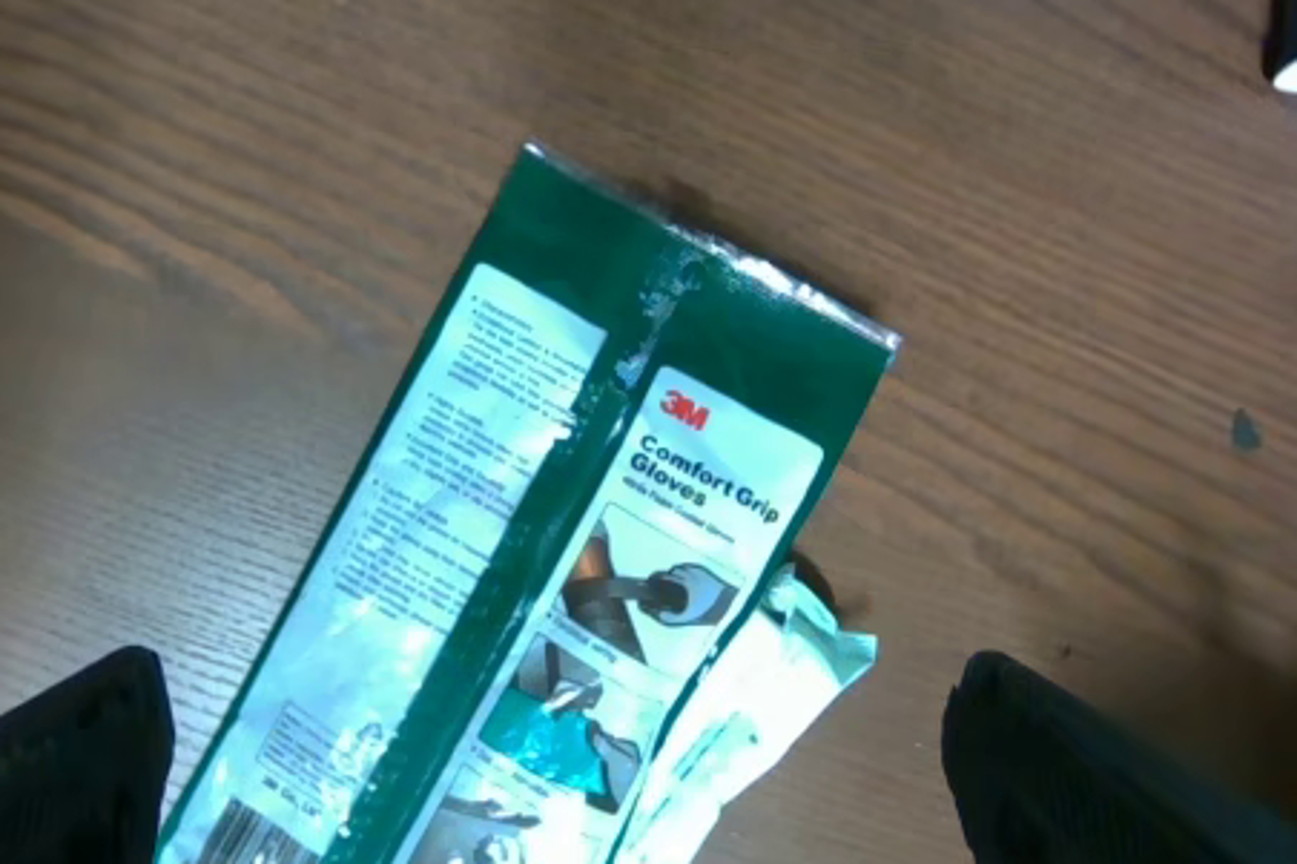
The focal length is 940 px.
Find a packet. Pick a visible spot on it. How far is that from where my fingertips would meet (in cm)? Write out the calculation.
Where the fingertips would meet: at (542, 704), depth ≈ 9.5 cm
Packet: at (638, 386), depth ≈ 29.9 cm
Forward = object depth - fingertip depth = 29.9 - 9.5 = 20.4 cm
Right of the fingertips ≈ 2.9 cm
Down from the fingertips ≈ -3.0 cm
Total distance = √(forward² + right² + down²) = √(20.4² + 2.9² + (-3.0)²) = 20.8 cm
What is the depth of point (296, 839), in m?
0.304
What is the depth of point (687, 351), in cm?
30.0
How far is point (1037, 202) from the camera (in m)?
0.331
